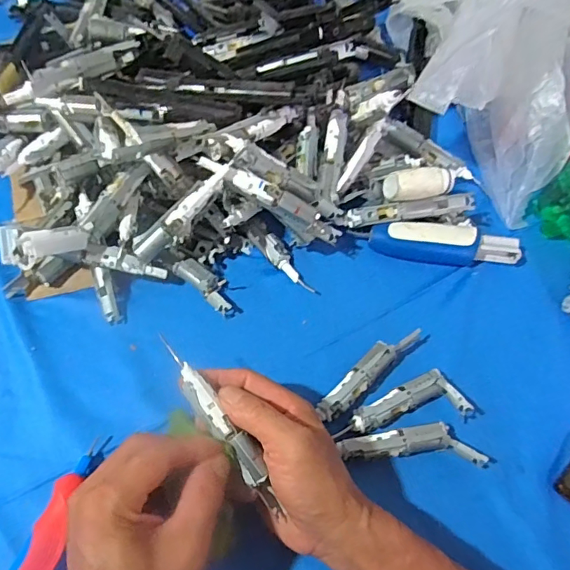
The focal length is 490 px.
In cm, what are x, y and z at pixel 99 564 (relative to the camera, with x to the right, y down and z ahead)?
(-9.7, 14.7, 22.5)

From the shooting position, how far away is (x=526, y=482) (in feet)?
1.226

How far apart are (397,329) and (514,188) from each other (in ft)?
0.595

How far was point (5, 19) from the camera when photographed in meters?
0.622

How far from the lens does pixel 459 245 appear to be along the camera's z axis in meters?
0.461

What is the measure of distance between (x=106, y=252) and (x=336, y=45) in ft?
0.985

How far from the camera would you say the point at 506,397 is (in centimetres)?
41.3

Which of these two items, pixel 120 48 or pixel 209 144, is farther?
pixel 120 48

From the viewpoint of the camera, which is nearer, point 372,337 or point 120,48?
point 372,337

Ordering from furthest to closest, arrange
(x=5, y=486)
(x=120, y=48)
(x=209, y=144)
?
1. (x=120, y=48)
2. (x=209, y=144)
3. (x=5, y=486)

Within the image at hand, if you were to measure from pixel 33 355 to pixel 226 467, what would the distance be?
0.206m

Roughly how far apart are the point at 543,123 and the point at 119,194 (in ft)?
1.243

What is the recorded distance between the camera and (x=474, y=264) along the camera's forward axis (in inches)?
18.84

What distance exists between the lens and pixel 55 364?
0.386m

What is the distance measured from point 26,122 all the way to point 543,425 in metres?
0.532

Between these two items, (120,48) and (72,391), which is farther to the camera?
(120,48)

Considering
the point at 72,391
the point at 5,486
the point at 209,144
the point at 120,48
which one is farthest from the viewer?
the point at 120,48

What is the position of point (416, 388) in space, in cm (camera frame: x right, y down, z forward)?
(10.2, 8.8, 39.0)

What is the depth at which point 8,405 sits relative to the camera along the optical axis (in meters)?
0.364

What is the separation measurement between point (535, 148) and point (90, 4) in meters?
0.457

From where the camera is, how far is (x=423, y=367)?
0.421 metres

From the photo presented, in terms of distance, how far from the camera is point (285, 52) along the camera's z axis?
0.503 meters

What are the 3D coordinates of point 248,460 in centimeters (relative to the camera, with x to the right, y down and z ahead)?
(-2.5, 11.7, 30.2)
